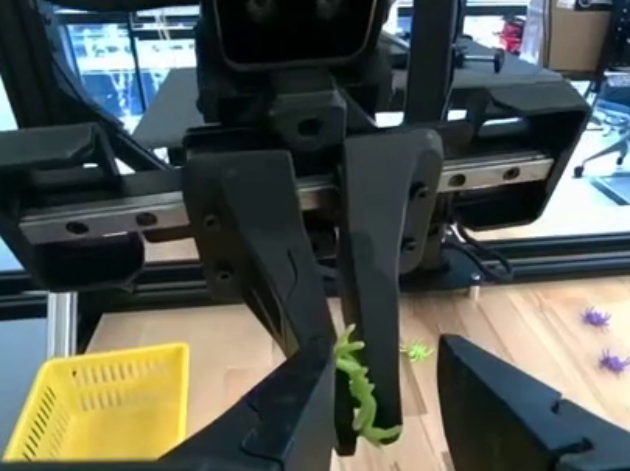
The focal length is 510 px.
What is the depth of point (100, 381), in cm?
41.9
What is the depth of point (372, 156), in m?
0.140
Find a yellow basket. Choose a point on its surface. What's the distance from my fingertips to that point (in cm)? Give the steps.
Where the fingertips would meet: at (393, 354), depth ≈ 10.9 cm
Yellow basket: at (105, 401), depth ≈ 42.5 cm
Forward = object depth - fingertip depth = 42.5 - 10.9 = 31.6 cm
Right of the fingertips ≈ -21.4 cm
Down from the fingertips ≈ 9.4 cm
Straight-line distance = sqrt(forward^2 + right^2 + down^2) = sqrt(31.6^2 + (-21.4)^2 + 9.4^2) = 39.3 cm
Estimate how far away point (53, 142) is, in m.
0.135
